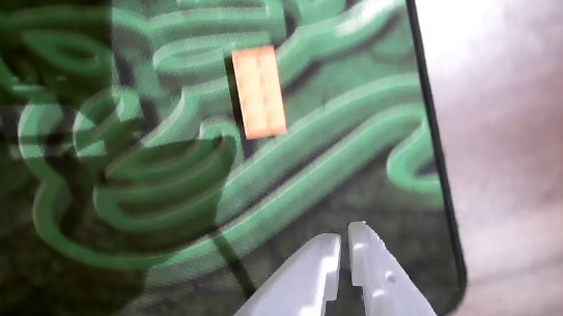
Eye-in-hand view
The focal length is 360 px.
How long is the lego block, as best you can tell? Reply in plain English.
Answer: The span of the lego block along its longest direction is 3.6 cm.
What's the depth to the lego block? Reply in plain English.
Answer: The lego block sits 14.5 cm from the camera.
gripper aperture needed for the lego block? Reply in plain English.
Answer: The true width of the lego block is 1.6 cm.
